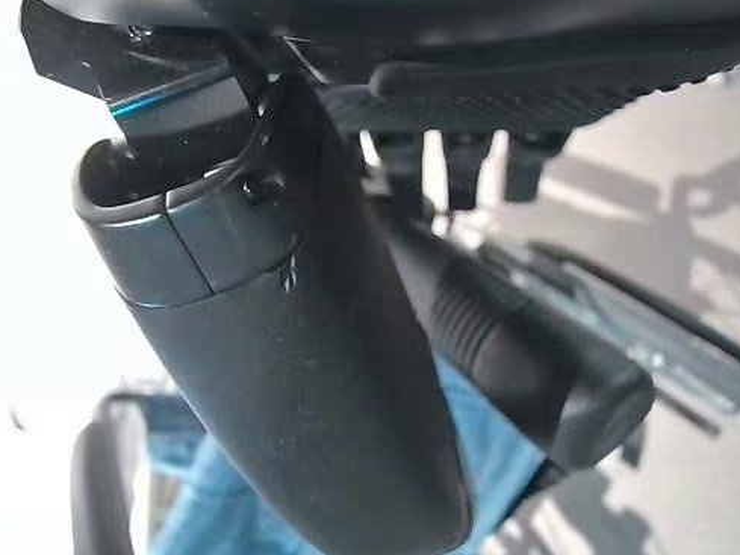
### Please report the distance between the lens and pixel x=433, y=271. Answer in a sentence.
The camera sees pixel x=433, y=271 at a depth of 0.138m.

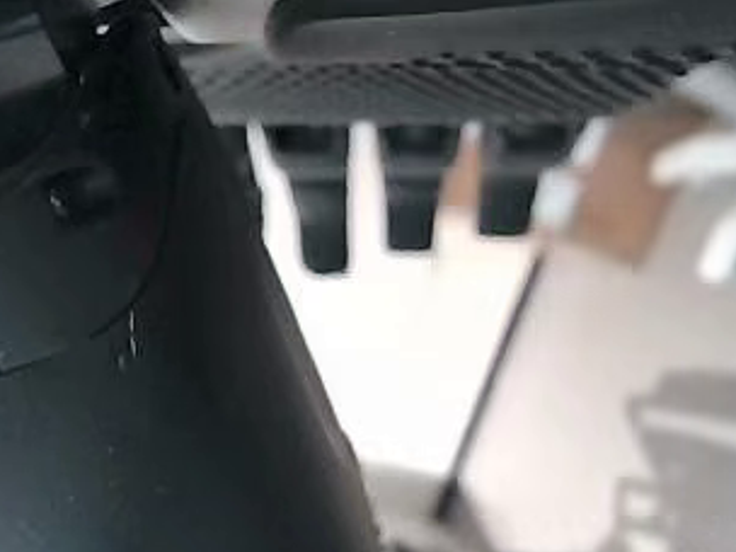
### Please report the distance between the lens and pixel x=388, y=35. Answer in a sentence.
The camera sees pixel x=388, y=35 at a depth of 0.069m.

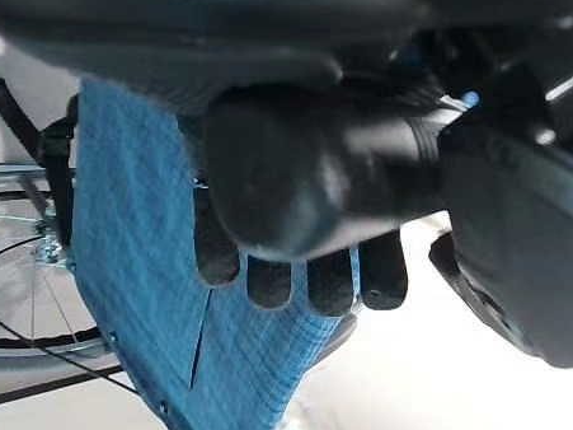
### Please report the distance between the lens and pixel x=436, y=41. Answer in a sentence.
The camera sees pixel x=436, y=41 at a depth of 0.068m.

